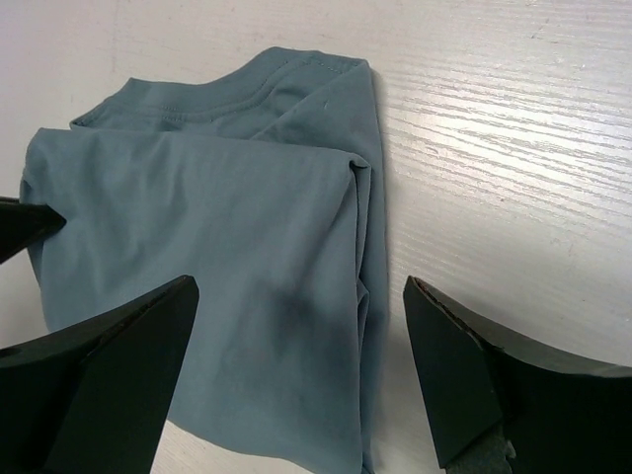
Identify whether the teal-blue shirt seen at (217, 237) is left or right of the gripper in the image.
Should be left.

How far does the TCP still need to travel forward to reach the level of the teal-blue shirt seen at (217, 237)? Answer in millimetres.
About 66mm, forward only.

